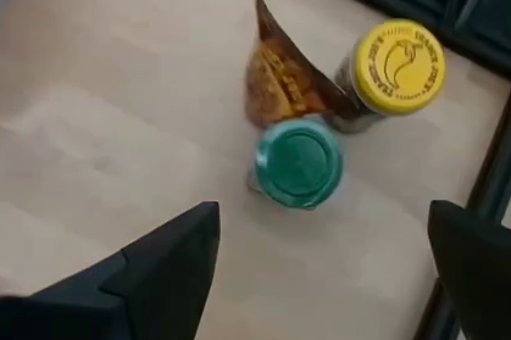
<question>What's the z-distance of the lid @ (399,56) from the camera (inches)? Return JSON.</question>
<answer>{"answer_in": 7.9}</answer>
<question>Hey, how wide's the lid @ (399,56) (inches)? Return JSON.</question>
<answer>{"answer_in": 1.9}</answer>
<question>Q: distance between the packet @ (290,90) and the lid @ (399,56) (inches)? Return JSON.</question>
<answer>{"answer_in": 2.3}</answer>
